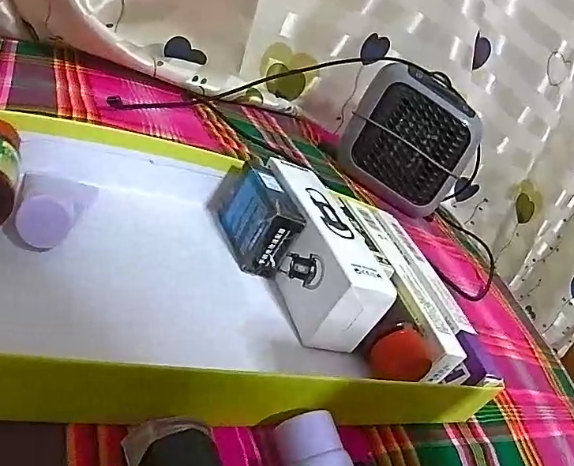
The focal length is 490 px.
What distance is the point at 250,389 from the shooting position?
5.79 inches

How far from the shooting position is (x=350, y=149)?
18.71 inches

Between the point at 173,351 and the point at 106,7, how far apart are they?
32.5 centimetres

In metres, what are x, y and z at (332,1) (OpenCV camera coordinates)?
(0.063, -0.260, 0.497)

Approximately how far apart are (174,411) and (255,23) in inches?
17.54

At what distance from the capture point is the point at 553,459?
0.287 m

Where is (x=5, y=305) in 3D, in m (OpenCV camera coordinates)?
(-0.099, 0.022, 0.150)

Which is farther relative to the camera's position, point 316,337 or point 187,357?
point 316,337

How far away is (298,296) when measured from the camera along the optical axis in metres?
0.226

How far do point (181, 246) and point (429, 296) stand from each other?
138 millimetres

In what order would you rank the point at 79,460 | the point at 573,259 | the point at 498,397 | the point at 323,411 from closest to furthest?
1. the point at 79,460
2. the point at 323,411
3. the point at 498,397
4. the point at 573,259

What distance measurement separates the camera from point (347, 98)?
0.593m

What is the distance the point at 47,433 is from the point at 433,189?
0.425 metres

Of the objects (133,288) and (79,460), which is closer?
(79,460)

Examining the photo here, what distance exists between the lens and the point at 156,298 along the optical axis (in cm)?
19.3

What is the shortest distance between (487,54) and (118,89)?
491mm

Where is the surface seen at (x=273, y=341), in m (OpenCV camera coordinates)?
(-0.006, 0.047, 0.209)

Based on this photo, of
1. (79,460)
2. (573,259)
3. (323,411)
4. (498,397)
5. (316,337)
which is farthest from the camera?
(573,259)

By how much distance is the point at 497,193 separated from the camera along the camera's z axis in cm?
77.2

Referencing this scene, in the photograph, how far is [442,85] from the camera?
45.7cm

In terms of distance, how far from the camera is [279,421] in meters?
0.170

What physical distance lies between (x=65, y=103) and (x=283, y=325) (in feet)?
0.743
